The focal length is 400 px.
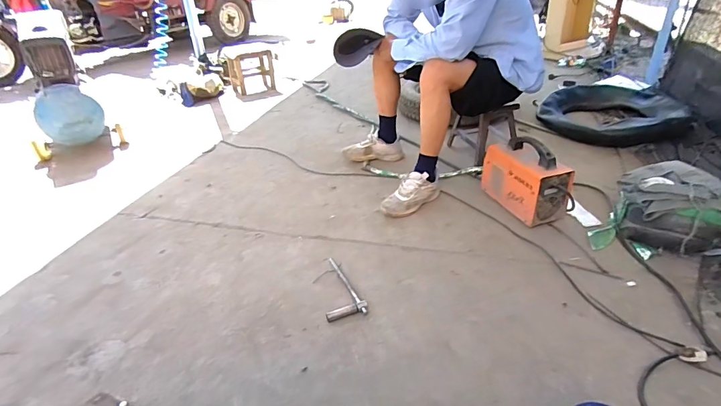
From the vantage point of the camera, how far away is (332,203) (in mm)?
1378

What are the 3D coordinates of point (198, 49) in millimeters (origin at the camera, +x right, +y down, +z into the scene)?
(-976, -927, 2442)

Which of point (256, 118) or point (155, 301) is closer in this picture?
point (155, 301)

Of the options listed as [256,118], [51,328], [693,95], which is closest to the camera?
[51,328]

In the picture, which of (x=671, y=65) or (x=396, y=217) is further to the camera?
(x=671, y=65)

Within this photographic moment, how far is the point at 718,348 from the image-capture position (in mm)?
839

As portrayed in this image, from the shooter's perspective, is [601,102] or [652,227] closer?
[652,227]

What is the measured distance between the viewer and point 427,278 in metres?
1.09

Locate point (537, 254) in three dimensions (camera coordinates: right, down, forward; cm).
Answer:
(49.1, 14.4, 112.5)

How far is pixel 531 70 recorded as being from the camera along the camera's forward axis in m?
1.27

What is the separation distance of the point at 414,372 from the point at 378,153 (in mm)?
930

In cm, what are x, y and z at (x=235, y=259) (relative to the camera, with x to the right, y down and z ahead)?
(-35.7, 16.2, 115.5)

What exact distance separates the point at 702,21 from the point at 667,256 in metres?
1.02

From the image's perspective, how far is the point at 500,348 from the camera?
3.015ft

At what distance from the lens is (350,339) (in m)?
0.92

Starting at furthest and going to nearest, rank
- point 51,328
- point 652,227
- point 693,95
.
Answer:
point 693,95
point 652,227
point 51,328

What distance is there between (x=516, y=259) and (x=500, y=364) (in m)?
0.33

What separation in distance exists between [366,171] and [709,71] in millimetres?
1342

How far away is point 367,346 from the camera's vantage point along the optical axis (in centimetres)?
90.5

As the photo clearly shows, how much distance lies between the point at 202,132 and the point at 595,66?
2083mm

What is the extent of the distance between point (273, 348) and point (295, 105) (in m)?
1.50

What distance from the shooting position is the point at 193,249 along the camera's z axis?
1191mm

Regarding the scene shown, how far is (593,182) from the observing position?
4.810 ft
